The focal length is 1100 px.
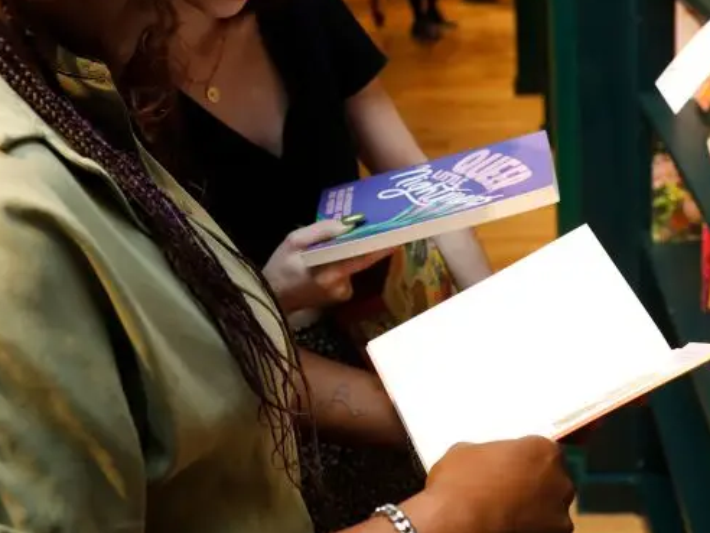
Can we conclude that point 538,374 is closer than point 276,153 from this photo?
Yes

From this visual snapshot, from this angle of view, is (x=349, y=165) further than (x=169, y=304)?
Yes

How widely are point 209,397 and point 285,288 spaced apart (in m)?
0.53

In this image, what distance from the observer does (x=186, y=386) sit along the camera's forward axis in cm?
80

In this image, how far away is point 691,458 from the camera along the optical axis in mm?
2358

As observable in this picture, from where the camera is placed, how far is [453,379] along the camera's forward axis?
46.7 inches

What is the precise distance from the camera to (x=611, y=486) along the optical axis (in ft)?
9.41

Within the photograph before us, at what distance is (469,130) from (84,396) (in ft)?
17.6

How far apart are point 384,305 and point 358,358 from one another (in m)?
0.09

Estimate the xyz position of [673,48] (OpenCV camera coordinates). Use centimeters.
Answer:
(69, -48, 238)

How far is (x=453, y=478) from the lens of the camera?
2.92 ft

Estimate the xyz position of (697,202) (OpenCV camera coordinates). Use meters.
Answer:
(0.56, -0.11, 1.82)

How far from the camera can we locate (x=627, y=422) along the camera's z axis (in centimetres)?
280

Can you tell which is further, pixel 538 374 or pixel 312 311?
pixel 312 311

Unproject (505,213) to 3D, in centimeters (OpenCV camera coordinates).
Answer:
(17, -6, 126)

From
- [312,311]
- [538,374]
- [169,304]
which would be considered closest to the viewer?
[169,304]

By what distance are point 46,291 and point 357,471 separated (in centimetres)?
91

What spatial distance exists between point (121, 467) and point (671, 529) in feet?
7.28

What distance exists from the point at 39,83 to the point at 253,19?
803 mm

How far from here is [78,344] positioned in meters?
0.71

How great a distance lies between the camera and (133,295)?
2.48ft

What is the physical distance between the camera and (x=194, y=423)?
81 cm

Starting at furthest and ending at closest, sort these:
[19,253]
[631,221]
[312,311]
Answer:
1. [631,221]
2. [312,311]
3. [19,253]
